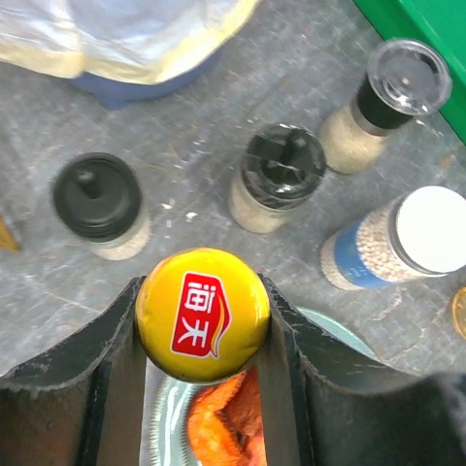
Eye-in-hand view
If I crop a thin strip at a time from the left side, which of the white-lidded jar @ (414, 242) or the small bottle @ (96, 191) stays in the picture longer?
the white-lidded jar

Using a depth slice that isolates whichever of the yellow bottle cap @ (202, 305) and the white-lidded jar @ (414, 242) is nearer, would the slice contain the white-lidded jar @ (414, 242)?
no

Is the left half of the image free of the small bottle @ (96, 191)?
no

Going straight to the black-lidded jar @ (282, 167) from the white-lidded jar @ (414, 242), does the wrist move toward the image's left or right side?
left

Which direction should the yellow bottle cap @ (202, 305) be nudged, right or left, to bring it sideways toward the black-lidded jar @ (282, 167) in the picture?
right

